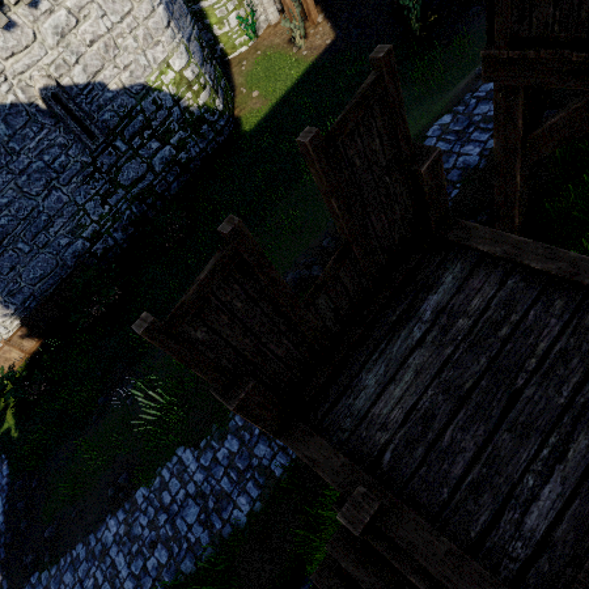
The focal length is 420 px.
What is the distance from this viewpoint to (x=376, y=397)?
14.3 feet

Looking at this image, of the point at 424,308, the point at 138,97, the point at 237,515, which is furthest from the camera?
the point at 138,97

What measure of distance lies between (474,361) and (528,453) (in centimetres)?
96

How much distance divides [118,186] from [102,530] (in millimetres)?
11948

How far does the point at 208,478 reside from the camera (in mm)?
8739

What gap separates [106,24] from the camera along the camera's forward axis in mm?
14225

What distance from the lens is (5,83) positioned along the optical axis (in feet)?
42.4

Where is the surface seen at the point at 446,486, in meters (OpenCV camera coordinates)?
(1.37, 1.74, 3.63)

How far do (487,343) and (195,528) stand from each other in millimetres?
7286

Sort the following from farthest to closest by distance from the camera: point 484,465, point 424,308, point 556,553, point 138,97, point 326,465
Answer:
point 138,97
point 424,308
point 326,465
point 484,465
point 556,553

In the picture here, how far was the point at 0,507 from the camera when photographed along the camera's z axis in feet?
40.3

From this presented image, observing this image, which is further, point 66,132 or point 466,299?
point 66,132

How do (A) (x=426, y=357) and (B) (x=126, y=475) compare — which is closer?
(A) (x=426, y=357)

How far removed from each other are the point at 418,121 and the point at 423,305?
24.6 ft

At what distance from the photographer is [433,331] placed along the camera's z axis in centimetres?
451

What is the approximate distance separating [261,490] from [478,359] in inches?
217

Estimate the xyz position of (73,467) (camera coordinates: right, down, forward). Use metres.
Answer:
(-6.30, 5.01, 11.52)

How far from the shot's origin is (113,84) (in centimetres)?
1495

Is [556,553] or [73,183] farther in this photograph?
[73,183]

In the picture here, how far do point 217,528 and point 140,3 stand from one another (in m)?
16.1

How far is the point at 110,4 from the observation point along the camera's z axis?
1413 centimetres

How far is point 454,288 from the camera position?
4707mm

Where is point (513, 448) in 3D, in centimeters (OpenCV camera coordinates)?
(194, 137, 360)
